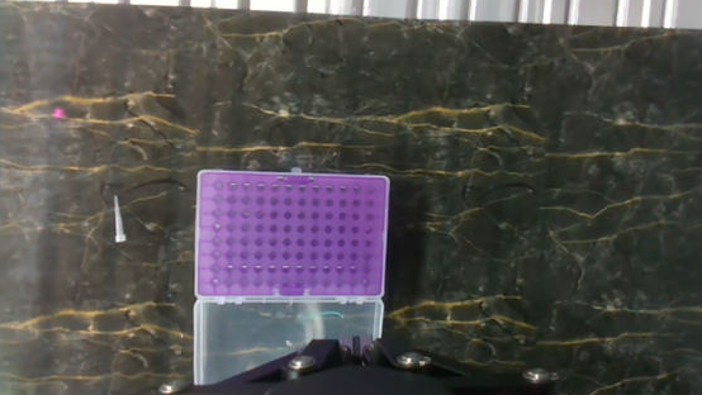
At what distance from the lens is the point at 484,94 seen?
1.378ft

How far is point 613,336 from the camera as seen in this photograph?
449mm

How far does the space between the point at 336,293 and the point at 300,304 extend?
0.043 m

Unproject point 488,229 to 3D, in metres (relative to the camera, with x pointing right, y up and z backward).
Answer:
(0.104, -0.024, -0.429)

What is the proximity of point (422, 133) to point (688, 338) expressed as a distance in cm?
27.4

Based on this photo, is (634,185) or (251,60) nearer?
(251,60)

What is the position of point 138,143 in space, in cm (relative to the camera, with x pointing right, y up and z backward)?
(-14.5, 3.7, -39.8)

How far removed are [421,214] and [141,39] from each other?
0.230 metres

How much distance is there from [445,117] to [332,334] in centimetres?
17.9

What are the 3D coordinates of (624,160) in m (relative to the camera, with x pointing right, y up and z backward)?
(0.210, 0.029, -0.436)

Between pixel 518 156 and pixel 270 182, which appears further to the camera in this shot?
pixel 518 156

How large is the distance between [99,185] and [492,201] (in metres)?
0.279

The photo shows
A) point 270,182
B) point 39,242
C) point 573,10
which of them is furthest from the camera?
point 573,10

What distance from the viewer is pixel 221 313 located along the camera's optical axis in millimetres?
396

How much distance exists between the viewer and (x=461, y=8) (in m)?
0.415

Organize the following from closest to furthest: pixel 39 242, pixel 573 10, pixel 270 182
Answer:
pixel 270 182 → pixel 39 242 → pixel 573 10

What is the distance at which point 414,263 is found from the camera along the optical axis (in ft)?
1.396

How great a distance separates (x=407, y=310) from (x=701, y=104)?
279 millimetres

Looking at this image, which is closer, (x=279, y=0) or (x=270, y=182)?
(x=270, y=182)

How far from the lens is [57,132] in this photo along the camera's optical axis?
0.391 m

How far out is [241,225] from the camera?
366 mm

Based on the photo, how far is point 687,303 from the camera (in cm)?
45.3

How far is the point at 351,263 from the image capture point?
0.376m
